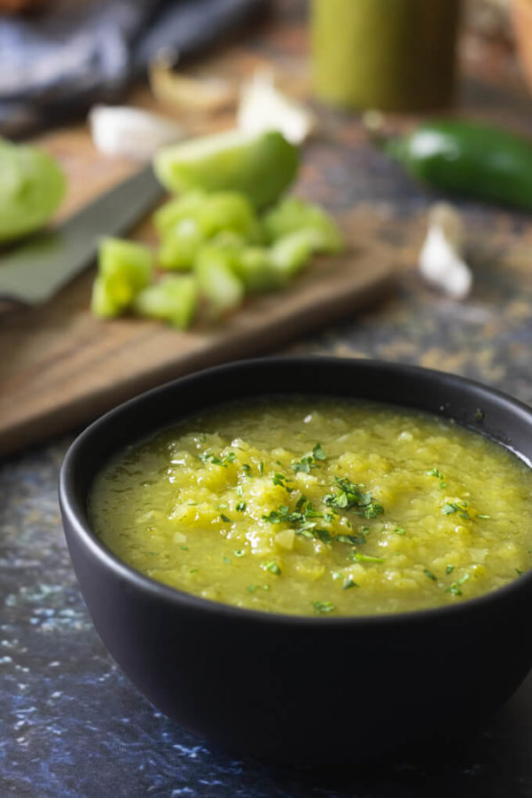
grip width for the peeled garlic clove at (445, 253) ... 0.5 inches
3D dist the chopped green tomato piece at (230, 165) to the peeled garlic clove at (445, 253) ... 3.1 inches
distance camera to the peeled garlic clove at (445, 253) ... 23.3 inches
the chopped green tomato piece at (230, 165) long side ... 1.9 inches
